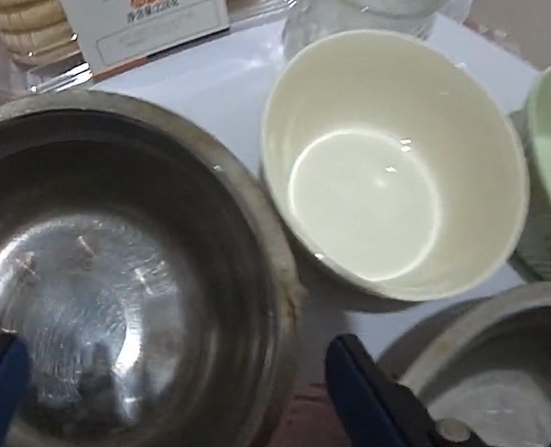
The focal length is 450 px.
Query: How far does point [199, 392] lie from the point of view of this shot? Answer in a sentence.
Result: Point [199, 392] lies at roughly 171 millimetres from the camera.
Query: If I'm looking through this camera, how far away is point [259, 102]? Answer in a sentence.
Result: Measured from the camera, point [259, 102] is 228 millimetres away.
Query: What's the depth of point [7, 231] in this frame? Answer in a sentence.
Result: The depth at point [7, 231] is 184 millimetres.
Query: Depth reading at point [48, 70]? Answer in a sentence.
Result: In camera coordinates, point [48, 70] has a depth of 212 millimetres.
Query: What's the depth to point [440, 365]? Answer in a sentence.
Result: The picture puts point [440, 365] at a depth of 145 millimetres.
